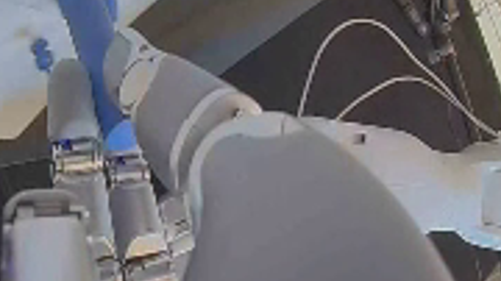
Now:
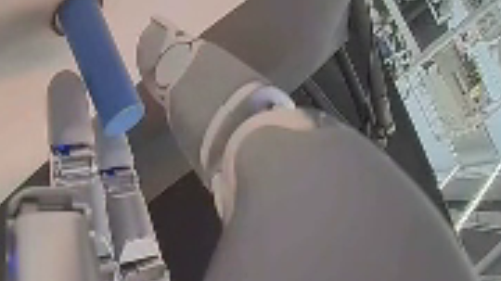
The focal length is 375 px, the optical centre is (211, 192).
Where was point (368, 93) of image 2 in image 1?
out of view
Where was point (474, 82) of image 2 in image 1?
out of view
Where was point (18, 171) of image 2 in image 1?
out of view
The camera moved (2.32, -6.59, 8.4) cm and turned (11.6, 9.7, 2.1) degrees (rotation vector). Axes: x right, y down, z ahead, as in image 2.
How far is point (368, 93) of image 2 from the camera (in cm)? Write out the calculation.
In image 1: out of view, so can't triangulate
Depth by eye ≈ 62.3 cm
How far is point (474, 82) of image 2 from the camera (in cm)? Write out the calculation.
In image 1: out of view, so can't triangulate
Depth by eye ≈ 270.7 cm
